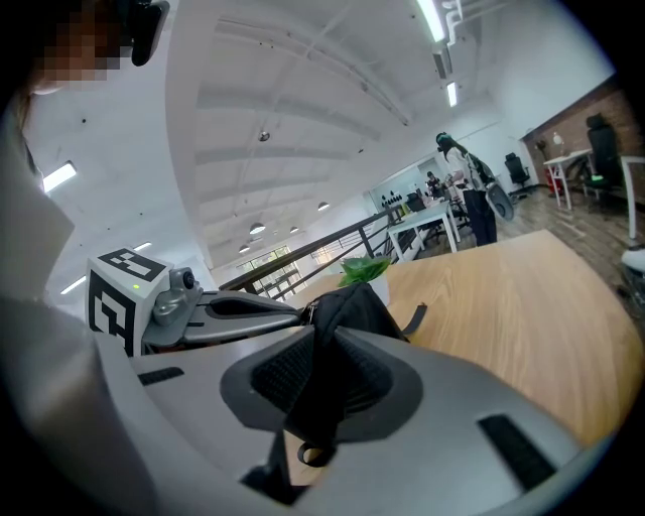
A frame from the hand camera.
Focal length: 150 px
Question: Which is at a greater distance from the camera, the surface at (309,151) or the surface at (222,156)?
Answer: It would be the surface at (309,151).

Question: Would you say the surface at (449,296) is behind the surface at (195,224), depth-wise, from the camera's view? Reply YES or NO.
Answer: NO.

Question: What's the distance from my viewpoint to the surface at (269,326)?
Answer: Looks like 0.12 metres.

